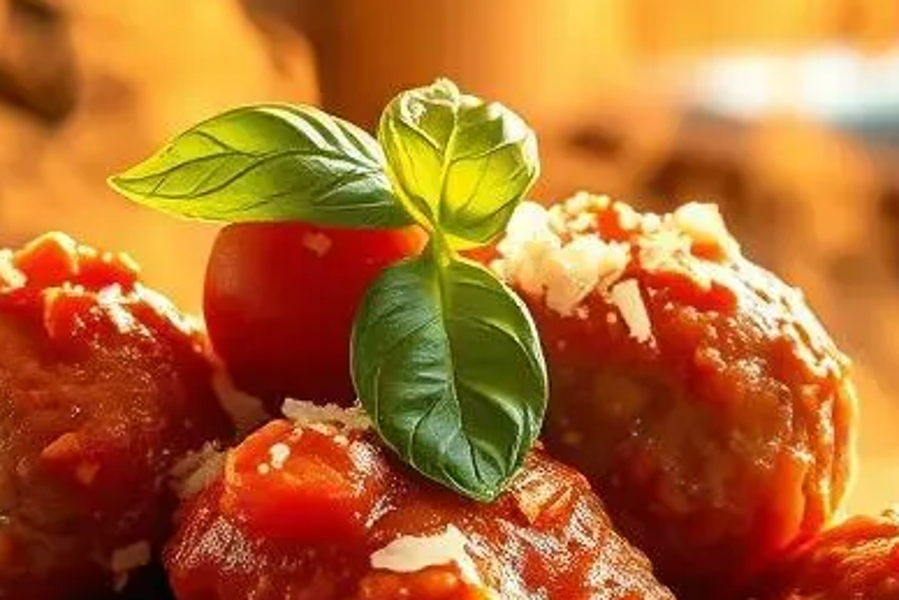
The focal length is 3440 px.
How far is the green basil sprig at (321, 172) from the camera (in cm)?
35.8
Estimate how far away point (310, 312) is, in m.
0.37
